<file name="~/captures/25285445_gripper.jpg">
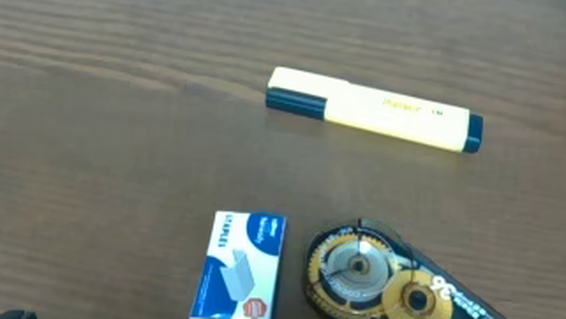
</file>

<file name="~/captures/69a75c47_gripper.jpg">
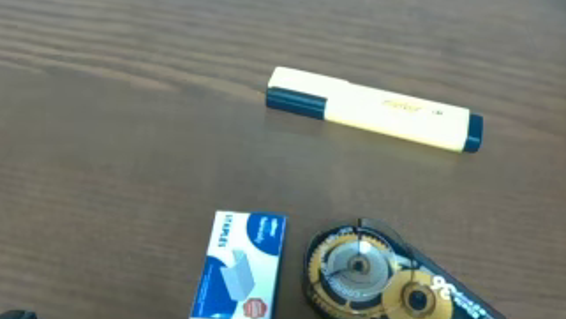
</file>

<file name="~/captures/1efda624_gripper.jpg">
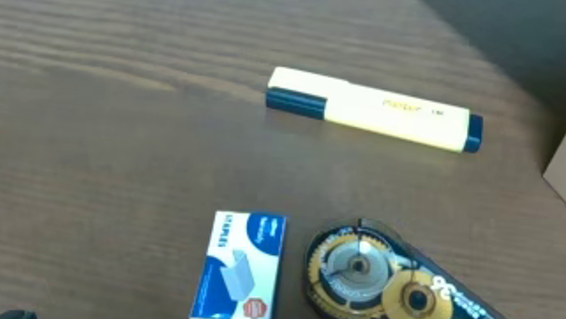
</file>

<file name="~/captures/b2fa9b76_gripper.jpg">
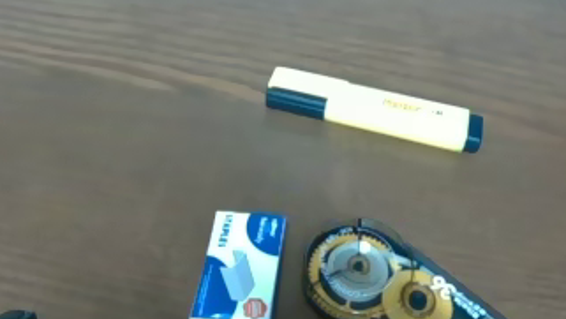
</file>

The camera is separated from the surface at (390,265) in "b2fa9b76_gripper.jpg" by 0.240 m.
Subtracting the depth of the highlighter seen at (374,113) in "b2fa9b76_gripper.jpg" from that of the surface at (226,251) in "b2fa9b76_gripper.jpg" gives -0.064 m.
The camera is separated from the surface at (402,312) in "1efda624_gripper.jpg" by 0.228 m.
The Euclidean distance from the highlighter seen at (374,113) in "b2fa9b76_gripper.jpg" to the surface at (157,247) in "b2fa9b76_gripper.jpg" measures 0.130 m.
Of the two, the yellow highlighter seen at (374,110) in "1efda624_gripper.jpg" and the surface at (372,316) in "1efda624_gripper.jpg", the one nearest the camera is the surface at (372,316) in "1efda624_gripper.jpg".
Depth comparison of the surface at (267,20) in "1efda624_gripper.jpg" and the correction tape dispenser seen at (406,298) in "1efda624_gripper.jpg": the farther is the surface at (267,20) in "1efda624_gripper.jpg".
